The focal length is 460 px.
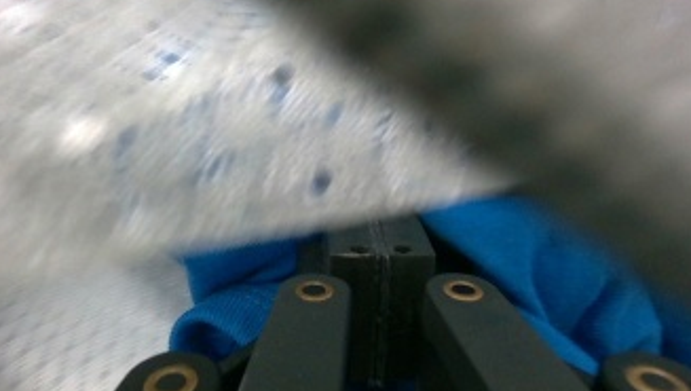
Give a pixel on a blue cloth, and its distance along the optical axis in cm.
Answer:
(561, 284), 9.7 cm

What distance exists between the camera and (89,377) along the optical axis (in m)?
0.105

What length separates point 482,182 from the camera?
10.7cm

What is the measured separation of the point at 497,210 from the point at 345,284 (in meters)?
0.042

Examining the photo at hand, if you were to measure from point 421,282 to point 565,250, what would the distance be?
3.5cm

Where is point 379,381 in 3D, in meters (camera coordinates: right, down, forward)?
(0.006, 0.035, 0.087)

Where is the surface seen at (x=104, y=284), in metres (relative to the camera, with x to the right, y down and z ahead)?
(-0.066, 0.024, 0.122)

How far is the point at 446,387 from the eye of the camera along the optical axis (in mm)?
74

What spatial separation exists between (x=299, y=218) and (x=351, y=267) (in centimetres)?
2.4

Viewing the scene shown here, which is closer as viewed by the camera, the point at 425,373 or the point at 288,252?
the point at 425,373

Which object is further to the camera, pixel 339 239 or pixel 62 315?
pixel 62 315

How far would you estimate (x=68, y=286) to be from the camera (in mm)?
120

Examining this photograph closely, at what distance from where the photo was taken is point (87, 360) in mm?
107

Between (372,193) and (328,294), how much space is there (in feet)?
0.138

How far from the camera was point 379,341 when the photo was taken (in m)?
0.087

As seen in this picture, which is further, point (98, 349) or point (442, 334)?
point (98, 349)

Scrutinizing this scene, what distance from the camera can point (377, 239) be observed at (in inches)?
3.60

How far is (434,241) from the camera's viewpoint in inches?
4.01
